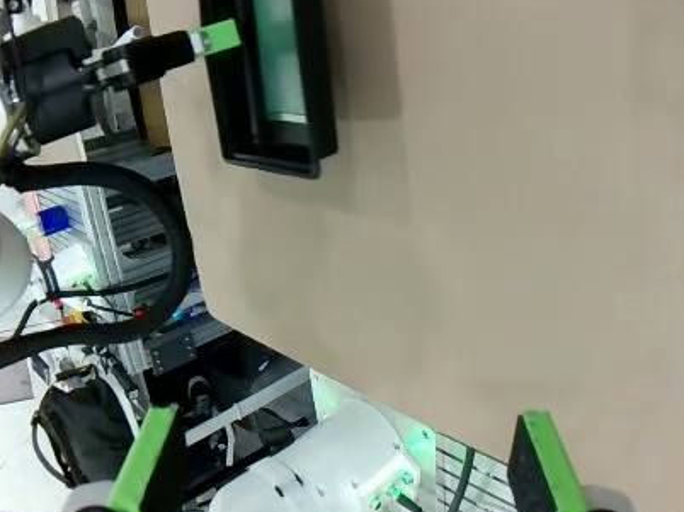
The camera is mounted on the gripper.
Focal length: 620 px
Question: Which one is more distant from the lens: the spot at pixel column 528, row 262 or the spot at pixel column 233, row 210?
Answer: The spot at pixel column 233, row 210

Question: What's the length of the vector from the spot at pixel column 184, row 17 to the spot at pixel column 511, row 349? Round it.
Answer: 45 centimetres

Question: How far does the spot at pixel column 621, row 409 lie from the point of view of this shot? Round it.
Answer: 34 centimetres

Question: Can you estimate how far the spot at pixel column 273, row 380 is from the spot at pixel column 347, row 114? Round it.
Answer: 207 centimetres

